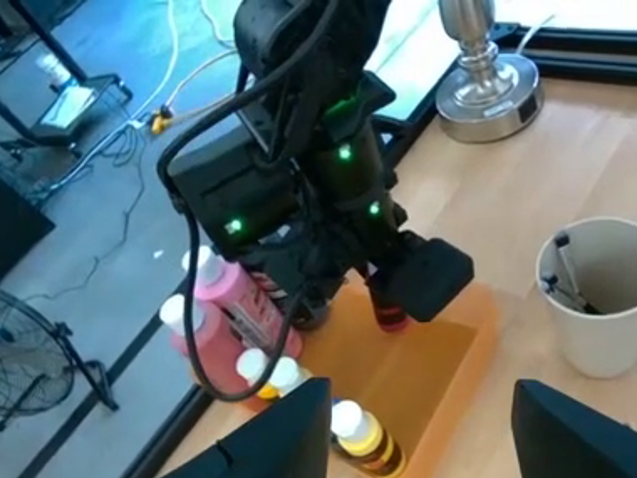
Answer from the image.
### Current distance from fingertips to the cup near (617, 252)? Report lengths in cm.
Around 34.2 centimetres.

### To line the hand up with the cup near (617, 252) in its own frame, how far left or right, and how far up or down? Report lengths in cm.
Right by 17.1 centimetres and down by 4.3 centimetres.

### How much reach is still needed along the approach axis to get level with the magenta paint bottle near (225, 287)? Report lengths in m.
Around 0.350 metres.

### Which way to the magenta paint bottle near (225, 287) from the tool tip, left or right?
Left.

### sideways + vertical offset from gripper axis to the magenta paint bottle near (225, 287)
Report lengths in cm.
Left by 13.7 centimetres and down by 8.9 centimetres.

